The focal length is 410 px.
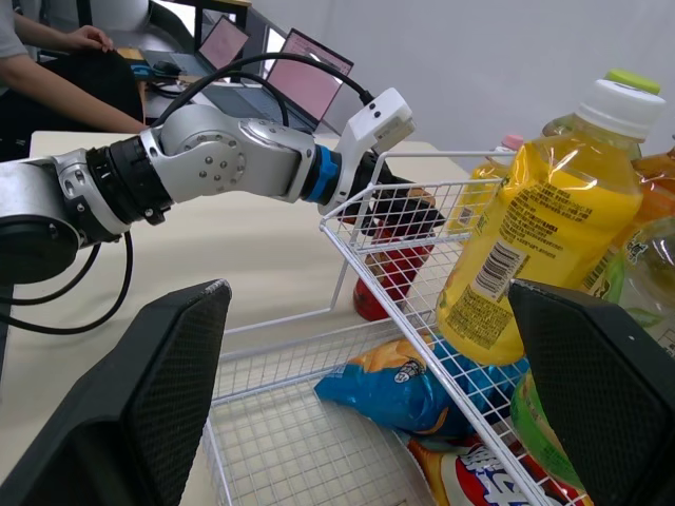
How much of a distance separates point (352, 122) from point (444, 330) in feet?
0.653

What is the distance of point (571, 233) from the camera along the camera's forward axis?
18.6 cm

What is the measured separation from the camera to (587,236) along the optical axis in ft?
0.607

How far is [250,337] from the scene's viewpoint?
393mm

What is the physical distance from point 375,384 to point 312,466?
83mm

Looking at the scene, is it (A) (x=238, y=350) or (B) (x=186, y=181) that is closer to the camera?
(B) (x=186, y=181)

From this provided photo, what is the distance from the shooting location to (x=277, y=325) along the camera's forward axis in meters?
0.412

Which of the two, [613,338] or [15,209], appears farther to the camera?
[15,209]

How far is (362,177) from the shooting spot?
349mm

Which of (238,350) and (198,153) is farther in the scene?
(238,350)

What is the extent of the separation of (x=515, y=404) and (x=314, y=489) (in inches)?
6.53

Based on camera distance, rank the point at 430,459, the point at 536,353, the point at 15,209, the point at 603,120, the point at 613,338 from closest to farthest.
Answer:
the point at 613,338 < the point at 536,353 < the point at 603,120 < the point at 15,209 < the point at 430,459

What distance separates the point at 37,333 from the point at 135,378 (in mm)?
369

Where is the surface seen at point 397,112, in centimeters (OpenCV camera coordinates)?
(4.5, -11.4, 32.7)

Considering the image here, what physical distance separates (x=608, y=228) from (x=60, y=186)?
0.327 m

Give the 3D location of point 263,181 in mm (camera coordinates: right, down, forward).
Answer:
(-62, -59, 332)

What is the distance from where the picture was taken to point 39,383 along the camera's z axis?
0.314 meters

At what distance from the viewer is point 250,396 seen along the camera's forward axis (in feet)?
1.132

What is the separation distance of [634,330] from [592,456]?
2.3cm

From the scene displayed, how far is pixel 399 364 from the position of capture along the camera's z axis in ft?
0.947

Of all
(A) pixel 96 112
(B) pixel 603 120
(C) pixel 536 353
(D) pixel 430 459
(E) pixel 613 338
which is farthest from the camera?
(A) pixel 96 112

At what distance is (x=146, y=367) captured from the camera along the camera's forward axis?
0.203 feet

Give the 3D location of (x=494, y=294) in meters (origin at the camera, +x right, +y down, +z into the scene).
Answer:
(0.082, 0.021, 0.220)
